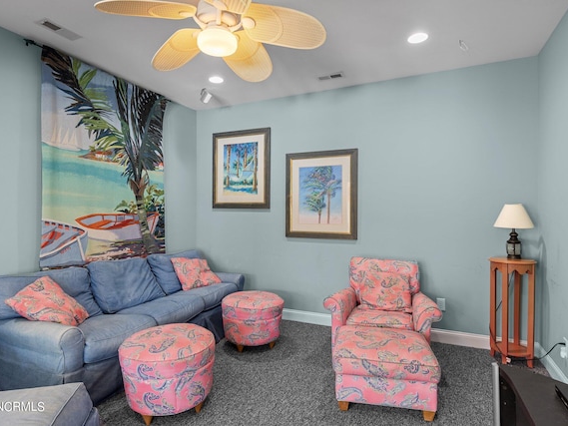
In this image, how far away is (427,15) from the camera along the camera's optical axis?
2.41 m

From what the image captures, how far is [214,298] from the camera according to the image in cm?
337

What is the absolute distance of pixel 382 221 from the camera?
361 cm

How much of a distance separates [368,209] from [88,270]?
109 inches

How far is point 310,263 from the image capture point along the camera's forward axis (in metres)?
3.95

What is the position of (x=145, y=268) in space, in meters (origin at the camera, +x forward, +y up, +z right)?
(3.37, -0.56, -1.39)

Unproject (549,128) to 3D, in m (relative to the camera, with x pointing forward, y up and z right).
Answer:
(2.81, 0.68, 2.13)

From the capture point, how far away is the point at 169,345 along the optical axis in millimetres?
2104

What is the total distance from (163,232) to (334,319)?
7.56ft

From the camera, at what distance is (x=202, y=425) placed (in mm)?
2034

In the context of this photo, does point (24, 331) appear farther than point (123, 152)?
No

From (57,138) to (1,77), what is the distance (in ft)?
1.81

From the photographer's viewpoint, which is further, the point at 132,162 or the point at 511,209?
the point at 132,162

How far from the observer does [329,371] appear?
2728mm

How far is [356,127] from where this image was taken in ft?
12.2

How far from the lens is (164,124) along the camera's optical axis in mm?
4105

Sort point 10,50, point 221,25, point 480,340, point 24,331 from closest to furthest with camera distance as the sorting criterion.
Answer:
point 221,25 < point 24,331 < point 10,50 < point 480,340

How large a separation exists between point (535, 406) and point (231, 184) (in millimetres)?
3620

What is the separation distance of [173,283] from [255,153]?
1.81 m

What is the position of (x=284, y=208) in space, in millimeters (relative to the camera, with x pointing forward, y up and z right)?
(4053, 59, 9)

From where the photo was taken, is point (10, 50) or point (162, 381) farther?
point (10, 50)

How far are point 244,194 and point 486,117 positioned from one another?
268cm

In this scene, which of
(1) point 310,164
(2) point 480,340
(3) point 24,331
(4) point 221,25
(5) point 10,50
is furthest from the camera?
(1) point 310,164
